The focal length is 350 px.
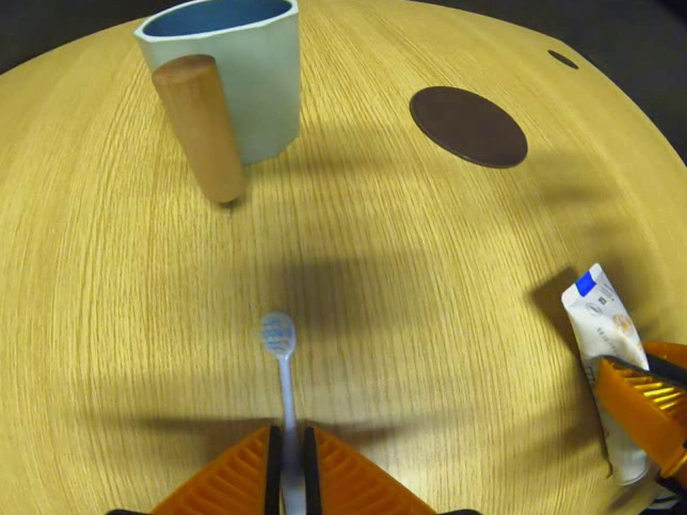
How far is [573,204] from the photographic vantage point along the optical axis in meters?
0.232

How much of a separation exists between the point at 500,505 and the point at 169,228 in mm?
282

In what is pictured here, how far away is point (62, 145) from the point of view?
20.5cm

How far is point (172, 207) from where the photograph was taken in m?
0.187

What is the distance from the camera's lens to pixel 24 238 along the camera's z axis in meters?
0.166

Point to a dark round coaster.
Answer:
[469, 126]

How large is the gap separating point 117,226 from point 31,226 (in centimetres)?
8.6

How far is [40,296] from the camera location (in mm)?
152

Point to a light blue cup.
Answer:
[238,75]

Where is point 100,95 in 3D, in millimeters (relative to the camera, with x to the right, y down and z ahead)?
(-219, -188, 232)

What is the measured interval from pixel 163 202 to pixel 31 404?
174 mm

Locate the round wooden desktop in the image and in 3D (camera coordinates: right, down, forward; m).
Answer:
(58, 304), at (-0.172, 0.029, 0.152)

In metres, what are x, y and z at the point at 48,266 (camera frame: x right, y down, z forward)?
(-0.190, 0.001, 0.161)

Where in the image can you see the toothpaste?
(601,320)

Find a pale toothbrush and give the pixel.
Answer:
[282, 367]

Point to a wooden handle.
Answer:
(200, 129)

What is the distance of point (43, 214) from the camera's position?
0.177 meters

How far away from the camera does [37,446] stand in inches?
4.44

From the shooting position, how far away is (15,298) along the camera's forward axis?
14.8 cm

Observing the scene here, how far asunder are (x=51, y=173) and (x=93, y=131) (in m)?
0.053
